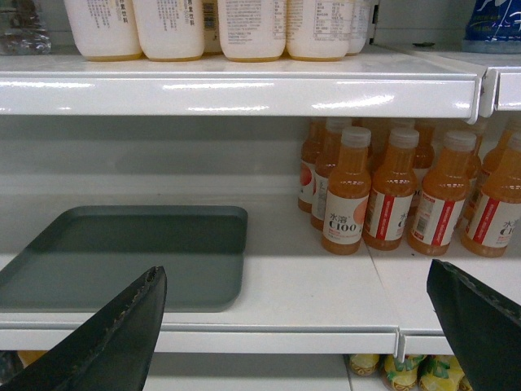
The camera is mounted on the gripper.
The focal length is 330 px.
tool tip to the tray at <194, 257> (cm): 43.0
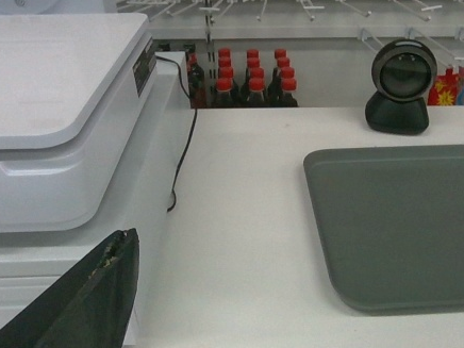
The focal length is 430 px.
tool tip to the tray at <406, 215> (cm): 41.6
